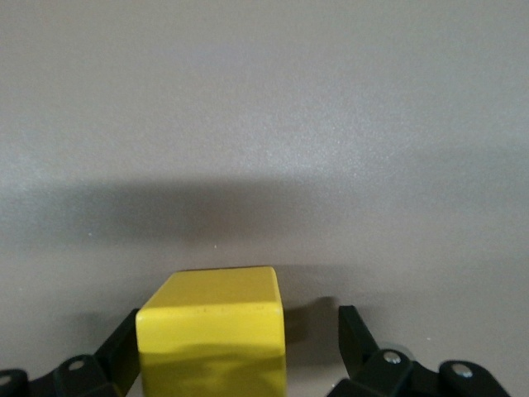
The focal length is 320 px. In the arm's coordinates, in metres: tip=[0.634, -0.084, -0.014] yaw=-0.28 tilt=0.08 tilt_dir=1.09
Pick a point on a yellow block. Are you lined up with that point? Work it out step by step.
Yellow block: at (210, 330)
Spot straight below the gripper: (245, 316)
Error right in the image ≈ -0.009 m
Error up in the image ≈ 0.018 m (as if seen from straight overhead; perspective puts the point's pixel below the landing spot)
Image right, in the arm's axes = (cos(yaw), sin(yaw)) = (cos(-0.28), sin(-0.28)) = (0.961, -0.276)
Image up, in the arm's axes = (-sin(yaw), cos(yaw)) = (0.276, 0.961)
Move = error right × image right + error up × image up = -0.009 × (0.961, -0.276) + 0.018 × (0.276, 0.961) = (-0.004, 0.020) m
Goal = tip + move = (0.634, -0.084) + (-0.004, 0.020) = (0.630, -0.064) m
Distance to move = √((-0.004)² + 0.020²) = 0.02040 m
Lined up (within 0.02 m)? 0.02040 ≥ 0.02, so no
